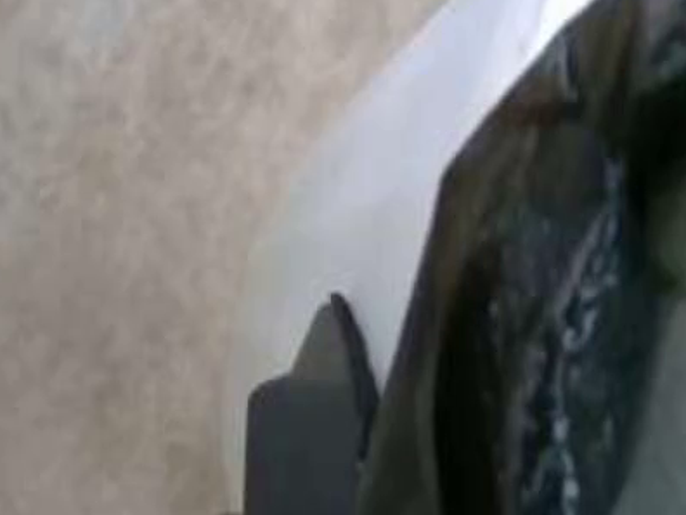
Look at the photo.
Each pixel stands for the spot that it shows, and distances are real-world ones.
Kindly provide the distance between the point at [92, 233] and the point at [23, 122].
approximately 0.054 m
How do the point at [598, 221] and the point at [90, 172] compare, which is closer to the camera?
the point at [598, 221]
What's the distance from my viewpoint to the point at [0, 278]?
approximately 0.397 m
